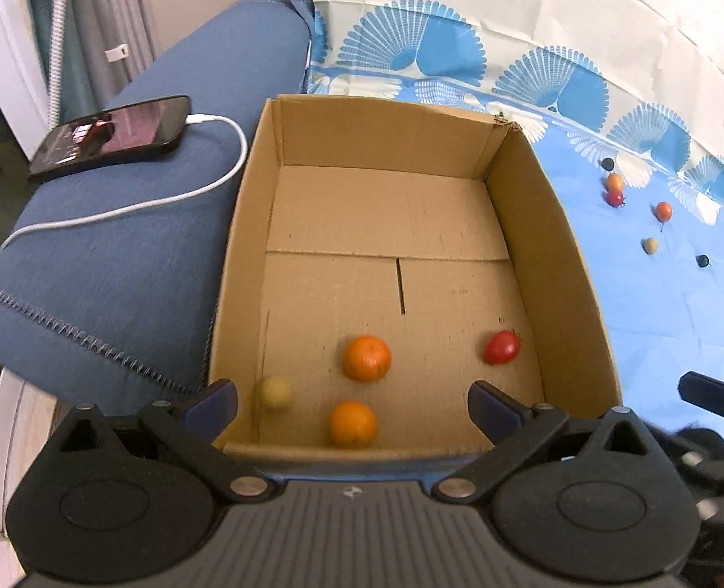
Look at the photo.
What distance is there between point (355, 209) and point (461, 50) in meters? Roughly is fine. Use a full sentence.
The 3D distance between point (355, 209) and point (461, 50) comes to 0.42 metres.

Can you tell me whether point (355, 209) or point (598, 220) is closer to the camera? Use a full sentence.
When point (355, 209) and point (598, 220) are compared by distance to the camera, the closer is point (355, 209).

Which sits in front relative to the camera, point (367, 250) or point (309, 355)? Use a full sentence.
Weighing point (367, 250) against point (309, 355) for camera distance, the nearer is point (309, 355).

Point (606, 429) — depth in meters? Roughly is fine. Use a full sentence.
Point (606, 429) has a depth from the camera of 0.07 metres.

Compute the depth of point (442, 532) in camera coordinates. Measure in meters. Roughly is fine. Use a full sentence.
Measured from the camera, point (442, 532) is 0.05 metres away.

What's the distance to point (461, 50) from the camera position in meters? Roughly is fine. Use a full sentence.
Point (461, 50) sits 0.51 metres from the camera.

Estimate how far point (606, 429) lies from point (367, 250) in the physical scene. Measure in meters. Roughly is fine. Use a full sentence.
The distance of point (367, 250) from point (606, 429) is about 0.31 metres.

